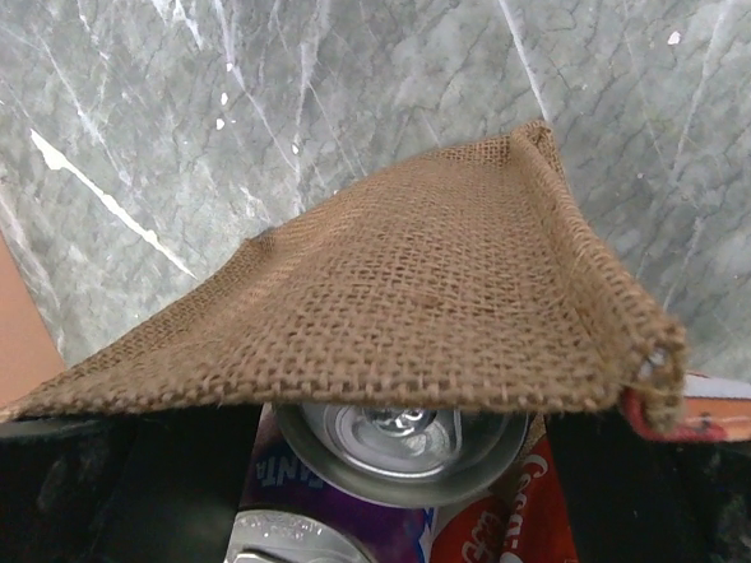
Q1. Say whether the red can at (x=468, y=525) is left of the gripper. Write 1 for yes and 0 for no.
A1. 0

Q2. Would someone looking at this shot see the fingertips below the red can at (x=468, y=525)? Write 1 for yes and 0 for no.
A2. 0

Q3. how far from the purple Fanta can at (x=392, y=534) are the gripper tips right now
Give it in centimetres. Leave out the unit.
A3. 5.6

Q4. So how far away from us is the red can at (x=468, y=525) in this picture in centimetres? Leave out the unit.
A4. 19.9

